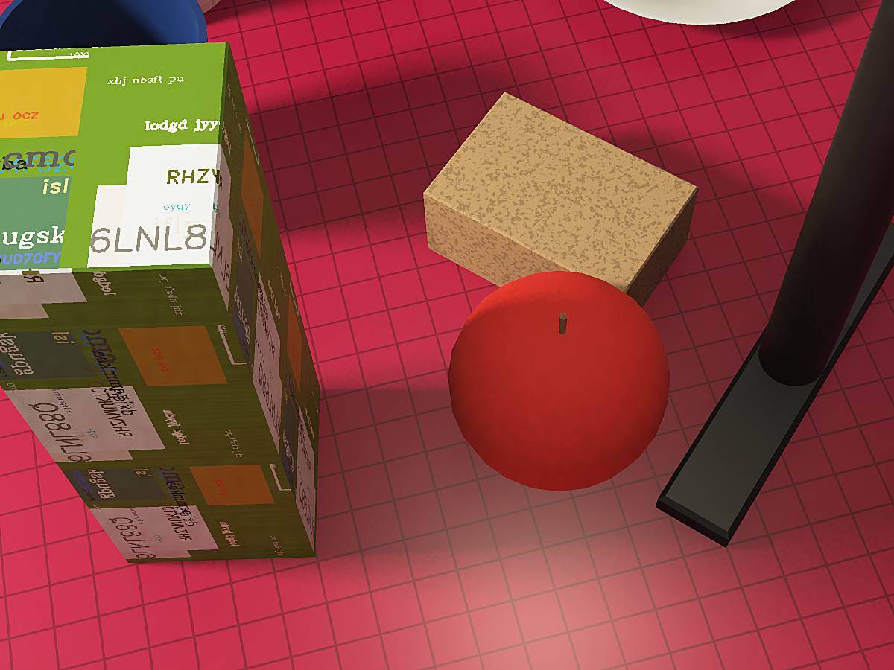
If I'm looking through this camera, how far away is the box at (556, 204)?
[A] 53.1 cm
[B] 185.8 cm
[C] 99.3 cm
A
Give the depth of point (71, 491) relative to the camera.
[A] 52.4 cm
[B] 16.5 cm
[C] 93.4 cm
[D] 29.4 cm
A
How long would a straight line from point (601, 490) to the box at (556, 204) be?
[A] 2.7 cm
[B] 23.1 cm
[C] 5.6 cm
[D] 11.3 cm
D
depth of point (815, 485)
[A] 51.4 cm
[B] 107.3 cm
A
